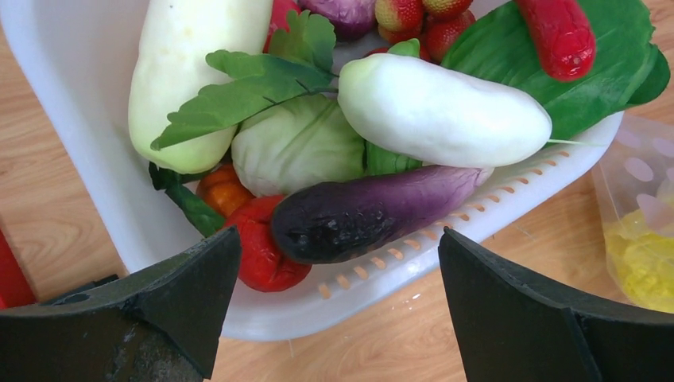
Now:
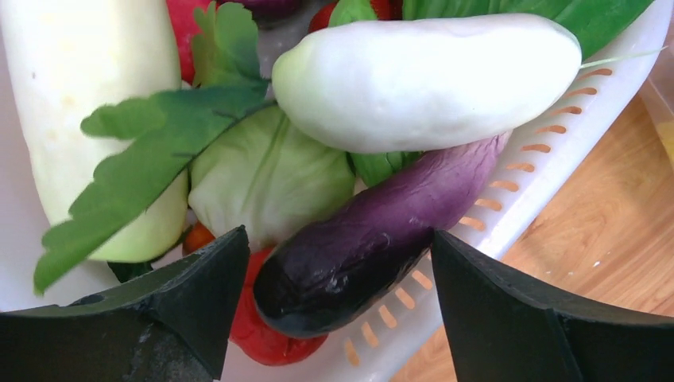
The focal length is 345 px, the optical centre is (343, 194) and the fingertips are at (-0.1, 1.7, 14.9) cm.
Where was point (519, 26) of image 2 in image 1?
[516, 98]
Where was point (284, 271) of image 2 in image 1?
[302, 204]
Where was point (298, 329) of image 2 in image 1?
[294, 252]
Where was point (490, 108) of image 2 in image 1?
[482, 143]
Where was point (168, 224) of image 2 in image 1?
[212, 151]
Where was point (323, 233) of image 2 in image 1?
[337, 188]
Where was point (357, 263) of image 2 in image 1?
[355, 215]
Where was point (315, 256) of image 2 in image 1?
[328, 200]
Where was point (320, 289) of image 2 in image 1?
[325, 223]
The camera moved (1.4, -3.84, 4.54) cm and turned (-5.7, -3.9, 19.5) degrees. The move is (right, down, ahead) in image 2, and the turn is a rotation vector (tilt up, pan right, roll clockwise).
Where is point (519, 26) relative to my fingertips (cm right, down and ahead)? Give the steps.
Match in image 1: (516, 98)
Lens distortion: small
Corrected for the turn = (516, 98) rotated by (5.7, 3.9, -19.5) degrees = (502, -5)
Parallax in y = -5 − 26 = -31 px
Pixels from centre = -5 − 194 = -199 px
Depth = (focal length × move down − pixels from centre × move ahead) ÷ parallax = (345 × (-3.84) − (-199) × 4.54) ÷ (-31) = (-1324.8 − (-903.46)) ÷ (-31) = -421.34 ÷ (-31) = 13.6 cm
Right of the camera = (x − centre x) × depth ÷ focal length = (519 − 343) × 13.6 ÷ 345 = 6.9 cm
Down from the camera = (y − centre y) × depth ÷ focal length = (26 − 194) × 13.6 ÷ 345 = -6.6 cm
From the fingertips = (right, down, depth) − fingertips = (6.9, -6.6, 13.6) − (-0.1, 1.7, 14.9) = (7.0, -8.3, -1.3) cm
Between the fingers? no
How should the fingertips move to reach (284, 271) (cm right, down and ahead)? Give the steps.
Match in image 1: (302, 204)
Lens distortion: small
Corrected for the turn = (302, 204) rotated by (5.7, 3.9, -19.5) degrees = (325, 179)
Parallax in y = 179 − 271 = -92 px
Pixels from centre = 179 − 194 = -15 px
Depth = (focal length × move down − pixels from centre × move ahead) ÷ parallax = (345 × (-3.84) − (-15) × 4.54) ÷ (-92) = (-1324.8 − (-68.1)) ÷ (-92) = -1256.7 ÷ (-92) = 13.7 cm
Right of the camera = (x − centre x) × depth ÷ focal length = (284 − 343) × 13.7 ÷ 345 = -2.3 cm
Down from the camera = (y − centre y) × depth ÷ focal length = (271 − 194) × 13.7 ÷ 345 = 3.1 cm
From the fingertips = (right, down, depth) − fingertips = (-2.3, 3.1, 13.7) − (-0.1, 1.7, 14.9) = (-2.2, 1.4, -1.2) cm
Between the fingers? maybe
